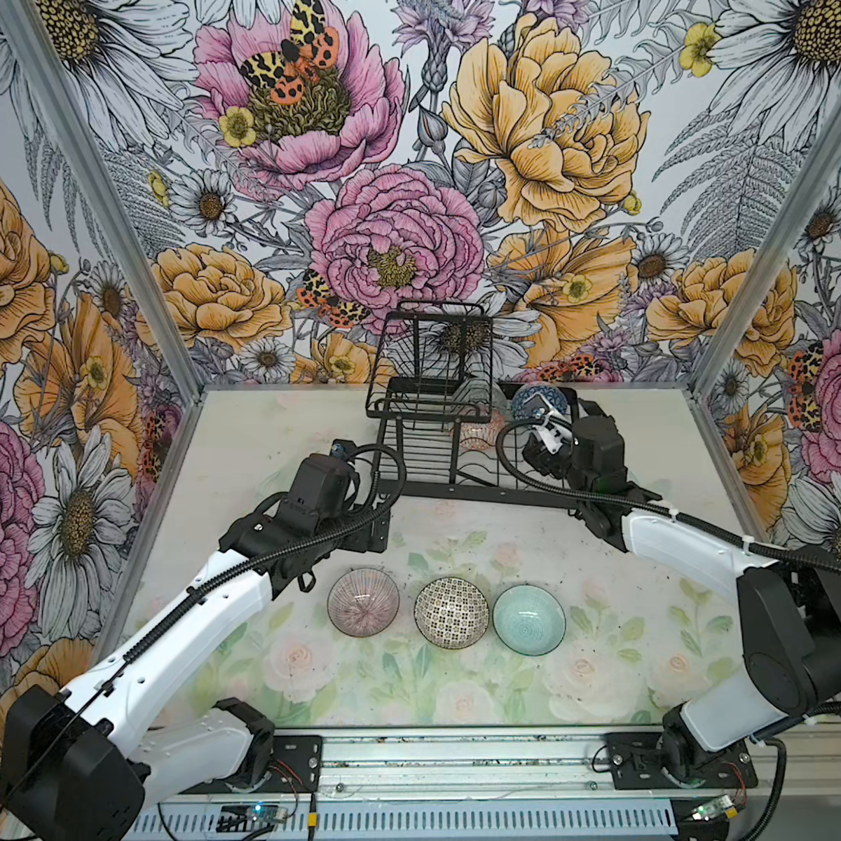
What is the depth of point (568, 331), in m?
1.163
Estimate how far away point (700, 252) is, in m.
1.024
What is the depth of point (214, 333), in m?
1.165
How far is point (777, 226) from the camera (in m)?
0.967
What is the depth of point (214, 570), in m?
0.514
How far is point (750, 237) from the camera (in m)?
0.997
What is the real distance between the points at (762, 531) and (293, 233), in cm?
107.3
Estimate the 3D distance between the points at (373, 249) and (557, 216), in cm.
34.5
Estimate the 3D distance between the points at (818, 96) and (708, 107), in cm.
16.3
